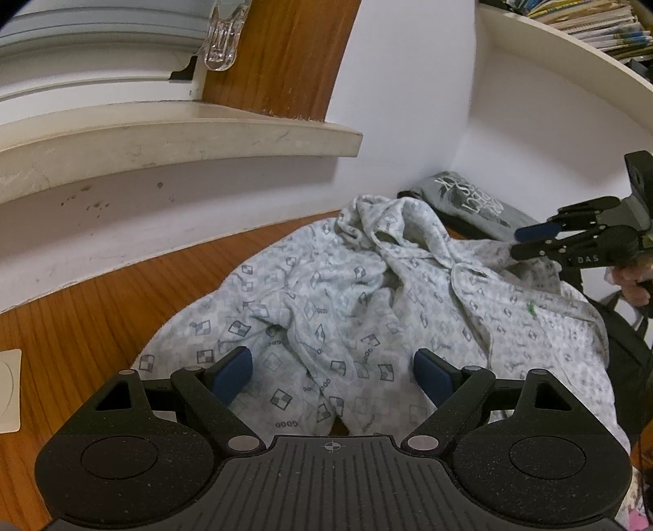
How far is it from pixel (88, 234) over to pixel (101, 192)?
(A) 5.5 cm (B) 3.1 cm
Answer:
B
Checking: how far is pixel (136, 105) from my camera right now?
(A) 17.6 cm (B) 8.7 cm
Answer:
A
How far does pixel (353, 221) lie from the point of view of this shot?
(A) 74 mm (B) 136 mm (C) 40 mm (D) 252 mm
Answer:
D
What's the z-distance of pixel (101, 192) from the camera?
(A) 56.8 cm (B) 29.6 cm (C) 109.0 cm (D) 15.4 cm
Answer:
D
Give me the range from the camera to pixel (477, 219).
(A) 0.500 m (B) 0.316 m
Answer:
A
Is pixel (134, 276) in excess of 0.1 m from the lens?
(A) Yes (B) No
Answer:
A
